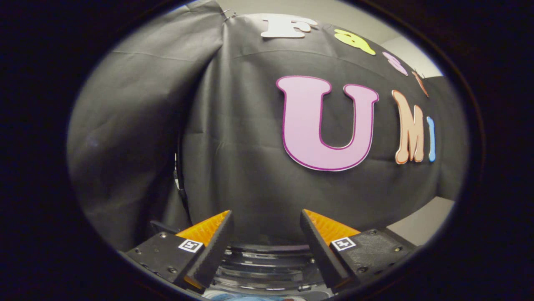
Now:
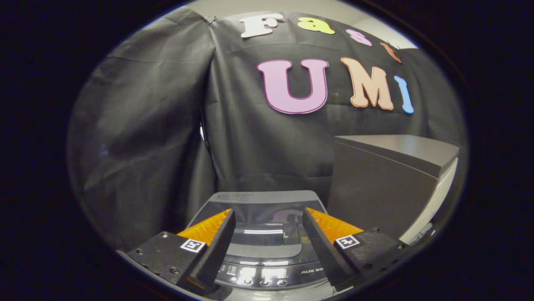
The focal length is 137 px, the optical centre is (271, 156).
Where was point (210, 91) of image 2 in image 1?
[195, 113]
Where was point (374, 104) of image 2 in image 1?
[412, 158]
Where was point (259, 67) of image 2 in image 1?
[280, 83]
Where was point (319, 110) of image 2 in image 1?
[355, 167]
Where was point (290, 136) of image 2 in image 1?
[308, 201]
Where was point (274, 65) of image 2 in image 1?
[304, 85]
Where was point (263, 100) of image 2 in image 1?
[276, 141]
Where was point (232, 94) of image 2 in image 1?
[228, 121]
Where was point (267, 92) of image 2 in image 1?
[285, 127]
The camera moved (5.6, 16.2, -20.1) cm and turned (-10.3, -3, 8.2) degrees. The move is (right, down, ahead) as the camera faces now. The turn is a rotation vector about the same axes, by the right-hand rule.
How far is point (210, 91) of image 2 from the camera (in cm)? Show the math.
In image 1: (195, 113)
Lens distortion: too large to triangulate
Depth by eye ~ 48.5 cm
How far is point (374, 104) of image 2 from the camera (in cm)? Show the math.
In image 1: (412, 158)
Lens distortion: too large to triangulate
Depth by eye ~ 46.8 cm
